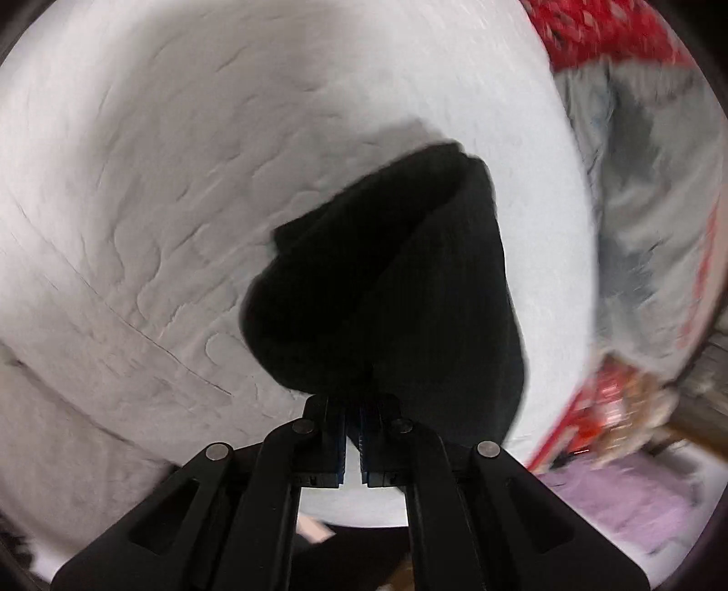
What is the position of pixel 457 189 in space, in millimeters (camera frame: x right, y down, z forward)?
(54, -56, 129)

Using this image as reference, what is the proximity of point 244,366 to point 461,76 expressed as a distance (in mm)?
201

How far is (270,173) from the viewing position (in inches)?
3.61

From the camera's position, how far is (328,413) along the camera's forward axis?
9.0 centimetres

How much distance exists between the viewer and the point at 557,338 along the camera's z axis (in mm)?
298

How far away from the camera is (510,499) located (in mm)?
46

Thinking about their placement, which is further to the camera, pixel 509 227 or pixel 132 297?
pixel 509 227

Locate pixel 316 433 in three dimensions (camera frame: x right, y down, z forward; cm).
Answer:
(-1.0, 4.0, 7.6)

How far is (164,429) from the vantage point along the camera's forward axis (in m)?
0.106

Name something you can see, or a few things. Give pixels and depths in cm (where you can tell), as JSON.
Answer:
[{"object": "black pants", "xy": [387, 282], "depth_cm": 12.2}, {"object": "grey floral pillow", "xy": [646, 218]}, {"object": "white quilted bed cover", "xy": [159, 205], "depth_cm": 7.6}]

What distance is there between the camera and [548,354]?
0.293 m

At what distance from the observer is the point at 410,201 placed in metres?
0.118

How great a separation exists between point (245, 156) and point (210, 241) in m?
0.033

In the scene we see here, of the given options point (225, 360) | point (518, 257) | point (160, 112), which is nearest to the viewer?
point (160, 112)

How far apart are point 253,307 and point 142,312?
1.81 inches

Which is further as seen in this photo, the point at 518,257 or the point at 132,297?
the point at 518,257

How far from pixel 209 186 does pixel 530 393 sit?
0.392 m

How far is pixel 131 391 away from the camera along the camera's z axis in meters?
0.093
